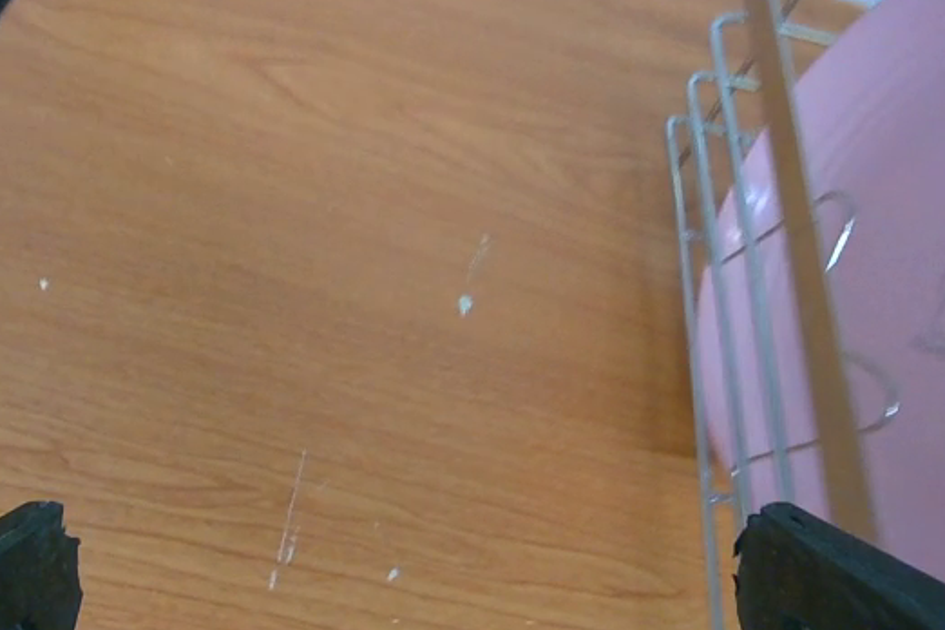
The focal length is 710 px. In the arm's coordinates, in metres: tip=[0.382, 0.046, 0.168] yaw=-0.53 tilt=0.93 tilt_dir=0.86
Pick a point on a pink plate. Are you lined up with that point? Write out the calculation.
Pink plate: at (893, 100)
Going straight down, the gripper lands at: (294, 613)
Error right in the picture ~ 0.178 m
Error up in the picture ~ 0.154 m
Picture right, in the arm's axes = (cos(yaw), sin(yaw)) = (cos(-0.53), sin(-0.53)) = (0.863, -0.506)
Picture up, in the arm's axes = (-sin(yaw), cos(yaw)) = (0.506, 0.863)
Move = error right * picture right + error up * picture up = 0.178 * (0.863, -0.506) + 0.154 * (0.506, 0.863) = (0.232, 0.043) m
New position = tip + move = (0.382, 0.046) + (0.232, 0.043) = (0.614, 0.089) m
Distance to move = sqrt(0.232**2 + 0.043**2) = 0.236 m
Lined up (within 0.02 m)? 0.236 >= 0.02, so no
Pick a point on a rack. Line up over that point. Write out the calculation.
Rack: at (775, 47)
Going straight down, the gripper lands at: (294, 613)
Error right in the picture ~ 0.136 m
Error up in the picture ~ 0.166 m
Picture right, in the arm's axes = (cos(yaw), sin(yaw)) = (cos(-0.53), sin(-0.53)) = (0.863, -0.506)
Picture up, in the arm's axes = (-sin(yaw), cos(yaw)) = (0.506, 0.863)
Move = error right * picture right + error up * picture up = 0.136 * (0.863, -0.506) + 0.166 * (0.506, 0.863) = (0.201, 0.074) m
New position = tip + move = (0.382, 0.046) + (0.201, 0.074) = (0.583, 0.120) m
Distance to move = sqrt(0.201**2 + 0.074**2) = 0.214 m
Lined up before moving (within 0.02 m)? 0.214 >= 0.02, so no
